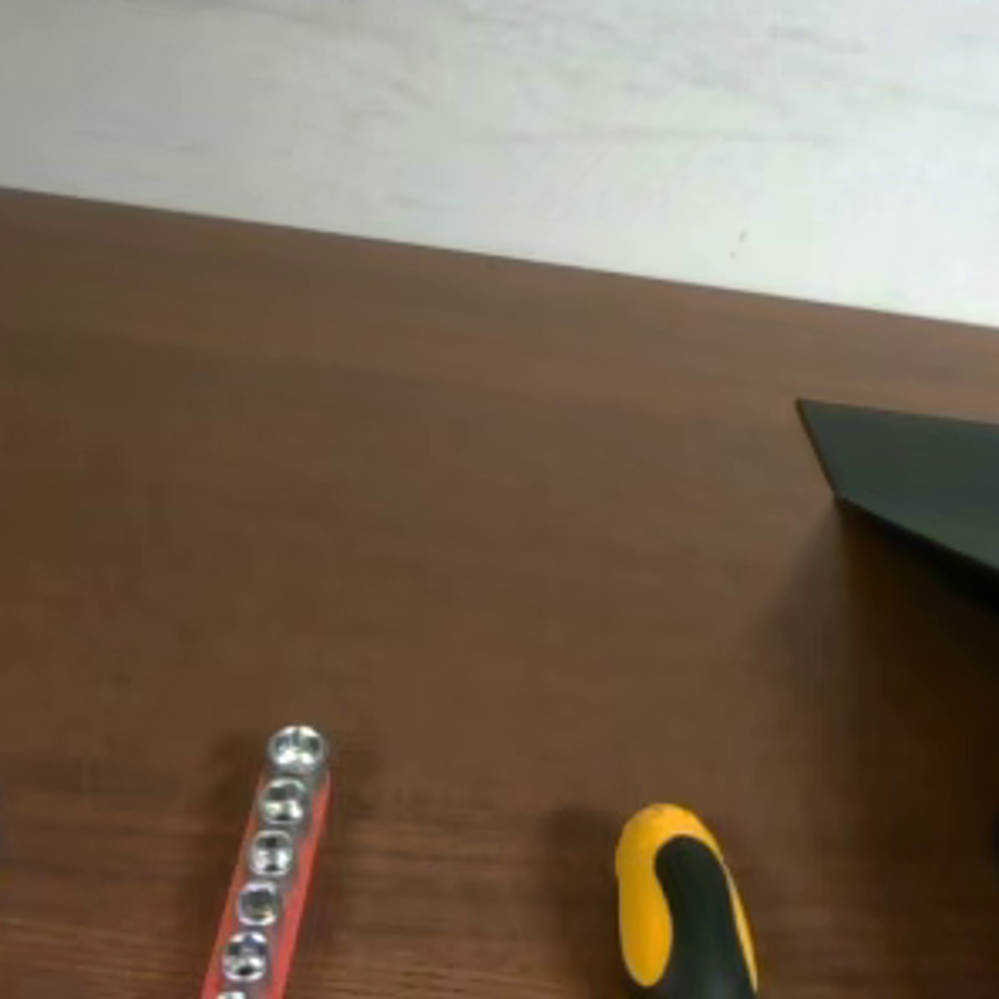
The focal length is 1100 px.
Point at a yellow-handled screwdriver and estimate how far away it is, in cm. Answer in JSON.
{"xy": [684, 916], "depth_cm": 24.3}
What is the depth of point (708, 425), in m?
0.500
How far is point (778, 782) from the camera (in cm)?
32.2
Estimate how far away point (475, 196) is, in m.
0.616
